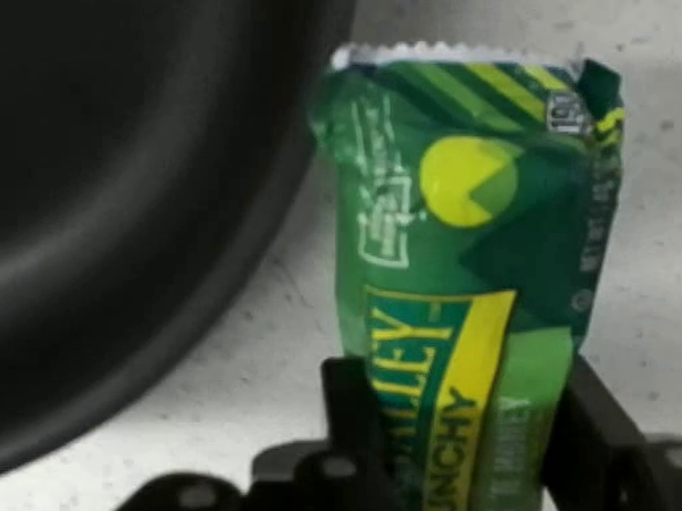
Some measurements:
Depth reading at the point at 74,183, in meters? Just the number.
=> 0.238
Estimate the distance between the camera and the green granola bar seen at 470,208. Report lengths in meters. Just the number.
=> 0.133
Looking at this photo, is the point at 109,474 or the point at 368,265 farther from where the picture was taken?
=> point at 109,474
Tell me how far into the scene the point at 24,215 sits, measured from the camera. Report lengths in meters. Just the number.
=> 0.242
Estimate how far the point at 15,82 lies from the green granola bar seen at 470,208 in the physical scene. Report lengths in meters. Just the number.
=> 0.140
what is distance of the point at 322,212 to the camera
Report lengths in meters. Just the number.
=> 0.253
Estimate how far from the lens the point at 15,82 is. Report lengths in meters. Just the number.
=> 0.229
